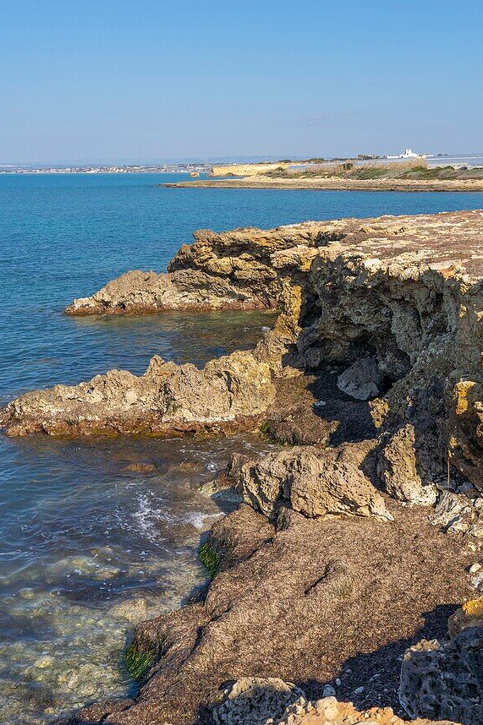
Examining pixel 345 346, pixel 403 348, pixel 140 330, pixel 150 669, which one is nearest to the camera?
pixel 150 669

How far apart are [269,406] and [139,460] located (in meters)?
5.65

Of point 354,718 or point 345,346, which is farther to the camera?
point 345,346

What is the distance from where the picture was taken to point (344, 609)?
43.7 ft

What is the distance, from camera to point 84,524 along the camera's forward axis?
19.2m

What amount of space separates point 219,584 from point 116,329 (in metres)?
28.6

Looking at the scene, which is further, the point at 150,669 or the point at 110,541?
the point at 110,541

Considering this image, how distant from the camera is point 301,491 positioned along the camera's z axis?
1669 centimetres

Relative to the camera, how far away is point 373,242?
94.6ft

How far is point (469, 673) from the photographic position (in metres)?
10.3

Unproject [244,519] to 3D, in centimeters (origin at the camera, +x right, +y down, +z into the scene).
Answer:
(10, 428, 1764)

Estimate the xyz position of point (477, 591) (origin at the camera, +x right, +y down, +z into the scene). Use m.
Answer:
(4.86, 4.70, 13.27)

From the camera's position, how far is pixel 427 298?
21.3 m

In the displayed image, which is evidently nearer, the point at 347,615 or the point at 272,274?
the point at 347,615

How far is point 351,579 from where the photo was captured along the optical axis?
1396 cm

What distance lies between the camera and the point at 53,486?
21670 mm

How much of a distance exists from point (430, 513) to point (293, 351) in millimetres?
15062

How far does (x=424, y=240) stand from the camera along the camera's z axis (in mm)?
27971

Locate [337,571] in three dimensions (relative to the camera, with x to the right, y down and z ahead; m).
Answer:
(2.13, 4.59, 14.20)

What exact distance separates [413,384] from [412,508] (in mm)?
4958

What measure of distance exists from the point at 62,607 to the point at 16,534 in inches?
156

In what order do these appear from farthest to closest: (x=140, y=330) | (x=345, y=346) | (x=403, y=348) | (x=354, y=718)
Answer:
(x=140, y=330) > (x=345, y=346) > (x=403, y=348) > (x=354, y=718)

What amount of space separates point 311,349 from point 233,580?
1571 centimetres
